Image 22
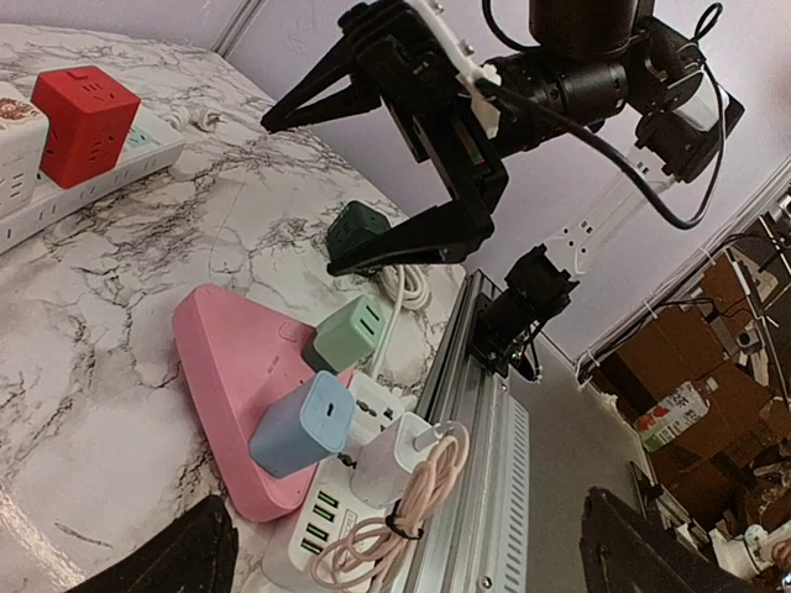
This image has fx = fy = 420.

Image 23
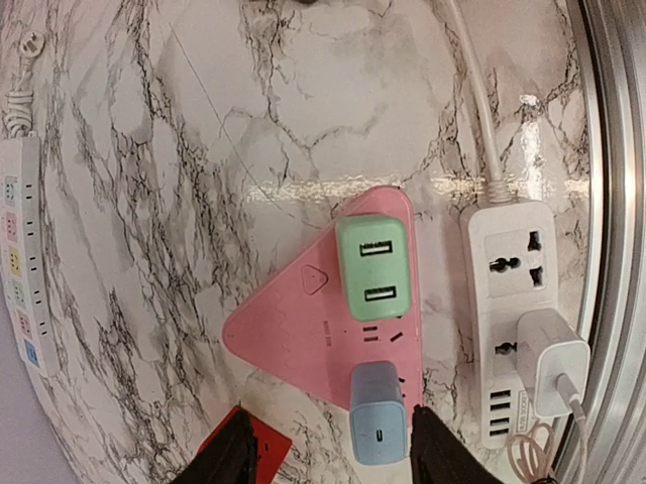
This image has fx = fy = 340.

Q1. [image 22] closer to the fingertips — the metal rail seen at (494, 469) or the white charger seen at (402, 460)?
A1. the white charger

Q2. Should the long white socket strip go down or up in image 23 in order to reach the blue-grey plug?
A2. down

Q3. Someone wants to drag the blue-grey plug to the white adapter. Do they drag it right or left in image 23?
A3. right

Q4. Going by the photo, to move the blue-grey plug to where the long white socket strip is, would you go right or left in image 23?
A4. right

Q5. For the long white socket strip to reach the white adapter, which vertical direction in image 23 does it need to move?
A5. down

